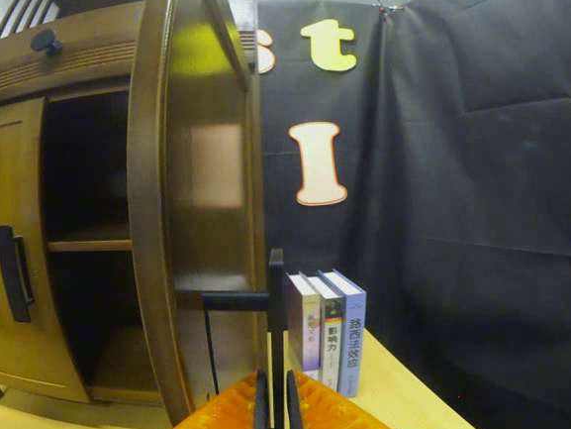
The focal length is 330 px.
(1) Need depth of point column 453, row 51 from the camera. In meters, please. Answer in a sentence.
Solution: Measured from the camera, point column 453, row 51 is 0.727 m away.
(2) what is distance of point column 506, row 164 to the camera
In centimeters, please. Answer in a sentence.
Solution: The z-distance from the camera to point column 506, row 164 is 59.7 cm.
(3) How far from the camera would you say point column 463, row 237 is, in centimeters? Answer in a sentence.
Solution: Point column 463, row 237 has a depth from the camera of 71.5 cm.
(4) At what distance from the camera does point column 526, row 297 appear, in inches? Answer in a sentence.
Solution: Point column 526, row 297 has a depth from the camera of 20.0 in.
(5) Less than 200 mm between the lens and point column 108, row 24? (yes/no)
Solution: no
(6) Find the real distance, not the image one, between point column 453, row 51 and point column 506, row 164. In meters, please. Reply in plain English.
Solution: Straight-line distance, point column 453, row 51 to point column 506, row 164: 0.438 m.
